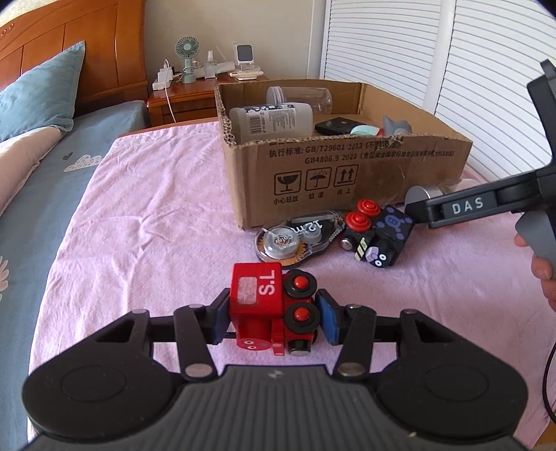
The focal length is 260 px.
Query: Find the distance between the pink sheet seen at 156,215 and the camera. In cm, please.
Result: approximately 22.2cm
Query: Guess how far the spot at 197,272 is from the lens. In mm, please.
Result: approximately 181mm
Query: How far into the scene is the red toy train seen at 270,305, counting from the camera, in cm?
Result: approximately 12.7cm
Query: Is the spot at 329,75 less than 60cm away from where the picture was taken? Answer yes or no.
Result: no
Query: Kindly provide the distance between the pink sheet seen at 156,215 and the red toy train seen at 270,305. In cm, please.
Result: approximately 15.2cm
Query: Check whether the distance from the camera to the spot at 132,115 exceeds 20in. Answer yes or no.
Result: yes
